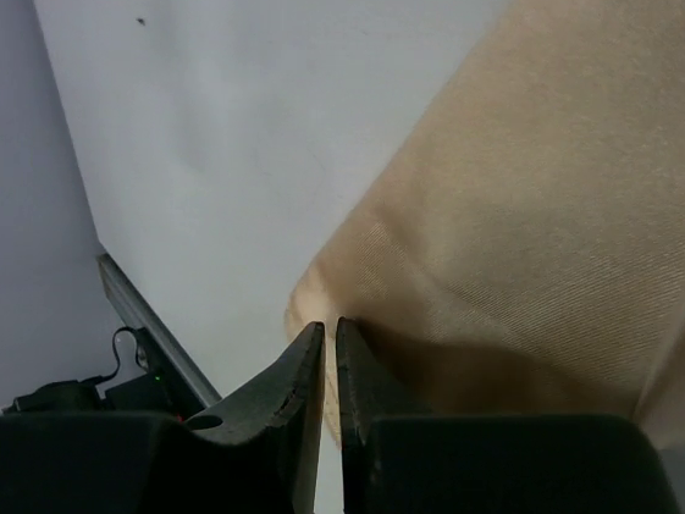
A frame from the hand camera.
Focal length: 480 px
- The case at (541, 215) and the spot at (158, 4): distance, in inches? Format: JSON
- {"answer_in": 10.3}
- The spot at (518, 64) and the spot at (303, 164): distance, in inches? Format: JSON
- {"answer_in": 4.3}
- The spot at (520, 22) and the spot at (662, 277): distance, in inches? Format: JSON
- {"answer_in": 2.3}
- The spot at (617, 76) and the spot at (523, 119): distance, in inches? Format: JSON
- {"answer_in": 0.8}
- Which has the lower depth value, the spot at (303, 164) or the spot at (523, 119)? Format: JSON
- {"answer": "spot at (523, 119)"}
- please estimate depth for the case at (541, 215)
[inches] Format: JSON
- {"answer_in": 4.0}
